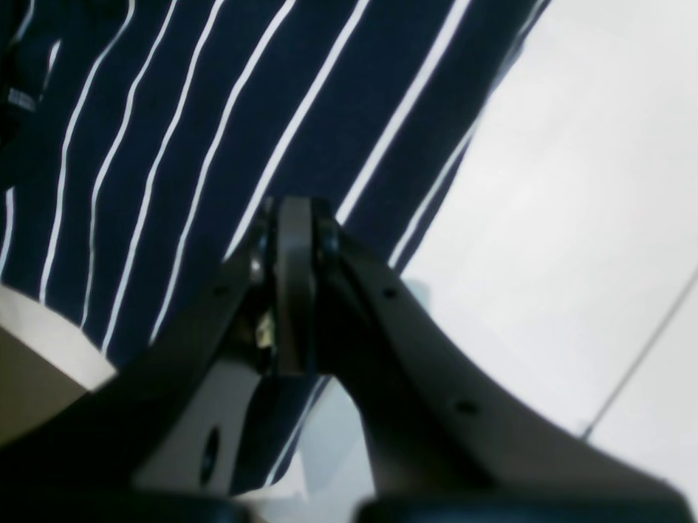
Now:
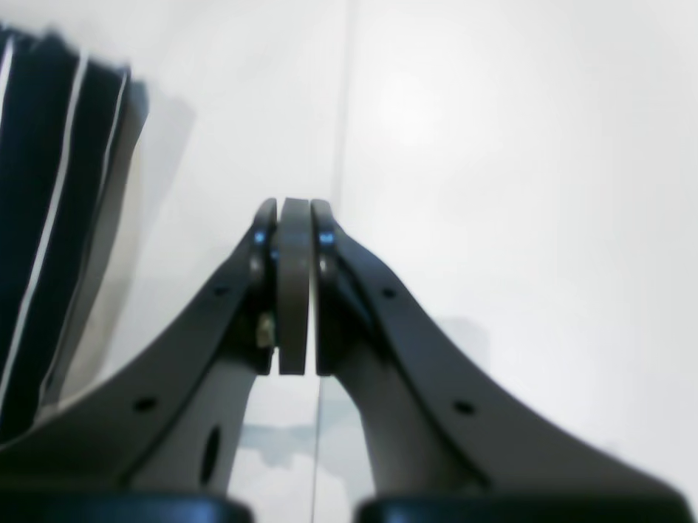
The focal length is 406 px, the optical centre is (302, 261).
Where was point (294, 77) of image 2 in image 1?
[670, 134]
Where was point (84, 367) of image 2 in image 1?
hidden
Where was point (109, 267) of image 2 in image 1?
hidden
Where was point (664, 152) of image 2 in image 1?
out of view
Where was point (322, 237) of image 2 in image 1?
on the gripper
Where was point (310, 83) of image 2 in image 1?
[690, 151]
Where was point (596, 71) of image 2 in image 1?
out of view
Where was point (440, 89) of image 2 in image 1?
out of view
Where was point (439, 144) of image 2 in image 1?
out of view
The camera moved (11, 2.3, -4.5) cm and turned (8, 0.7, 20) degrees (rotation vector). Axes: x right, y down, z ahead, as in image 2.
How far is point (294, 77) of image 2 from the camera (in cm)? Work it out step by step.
In image 1: (670, 134)
Lens distortion: small
Without the rotation = (670, 134) rotated by (-8, -0.7, -20) degrees = (591, 85)
Parallax in x = 591 - 294 = 297 px
Pixels from centre = 591 - 302 = 289 px
Depth = (focal length * move right - pixels from centre * move ahead) / parallax = (406 * 11 - 289 * (-4.5)) / 297 = (4466 - (-1300.5)) / 297 = 5766.5 / 297 = 19.4 cm
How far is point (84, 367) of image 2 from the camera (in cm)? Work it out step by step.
In image 1: hidden, so can't triangulate
Estimated depth ~ 24.8 cm
